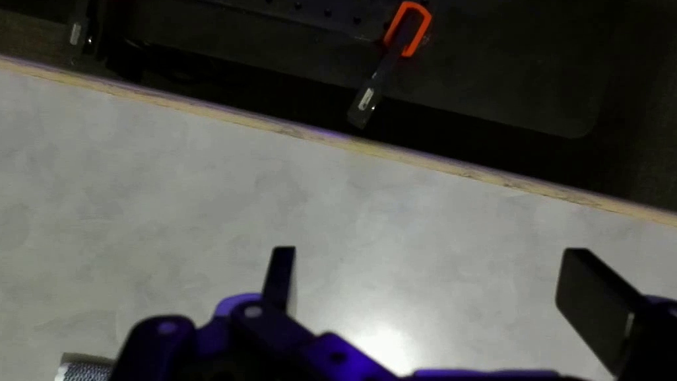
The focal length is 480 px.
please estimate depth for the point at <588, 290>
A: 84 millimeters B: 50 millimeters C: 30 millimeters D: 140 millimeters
D
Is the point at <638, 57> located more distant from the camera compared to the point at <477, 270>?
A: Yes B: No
A
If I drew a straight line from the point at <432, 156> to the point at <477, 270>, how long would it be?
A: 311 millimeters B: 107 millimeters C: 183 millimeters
B
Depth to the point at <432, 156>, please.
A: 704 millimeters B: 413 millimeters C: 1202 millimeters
B
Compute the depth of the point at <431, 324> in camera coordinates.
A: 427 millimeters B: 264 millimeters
A
